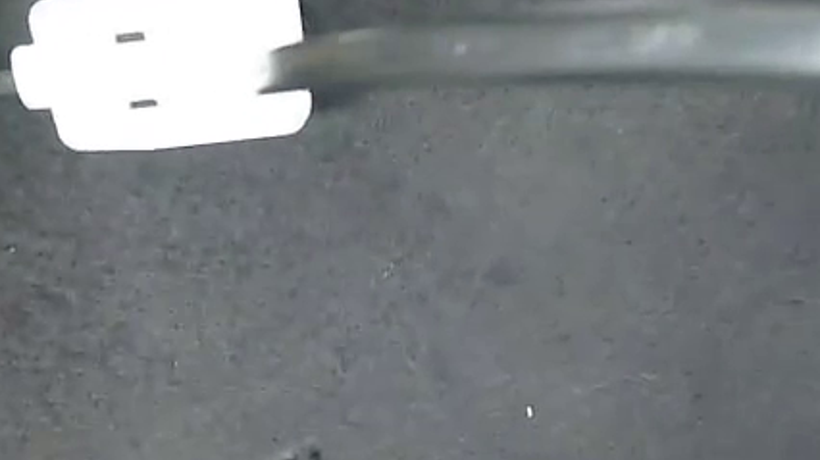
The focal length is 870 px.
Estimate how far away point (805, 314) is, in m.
0.20
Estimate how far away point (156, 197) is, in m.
0.19
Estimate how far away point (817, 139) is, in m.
0.18
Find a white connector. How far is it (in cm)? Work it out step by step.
Location: (141, 66)
Opposite edges: (17, 79), (269, 52)
Apparent size = sqrt((269 - 17)^2 + (79 - 52)^2) = 253 px
Physical size: about 5.0 cm
Depth = focal length * physical size / apparent size = 870 * 5.0 / 253 = 17.2 cm
